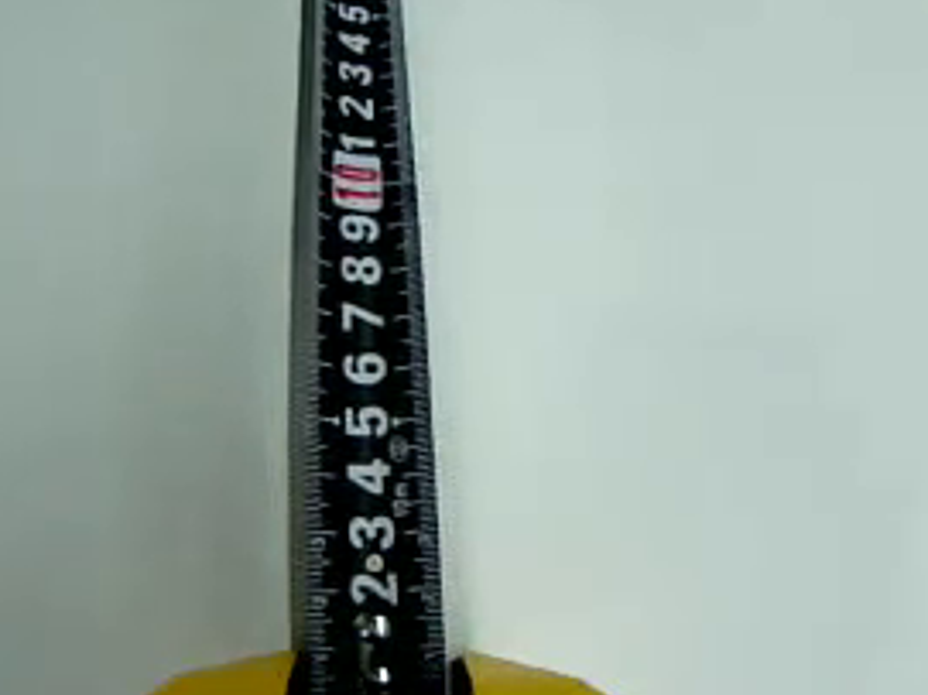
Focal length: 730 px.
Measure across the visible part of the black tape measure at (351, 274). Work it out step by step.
True size ≈ 2.4 cm
Opposite edges: (298, 278), (421, 271)
Size in the image = sqrt((421 - 298)^2 + (278 - 271)^2) = 123 px
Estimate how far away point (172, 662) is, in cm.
12.7
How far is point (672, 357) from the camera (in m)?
0.154
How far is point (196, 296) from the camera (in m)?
0.152
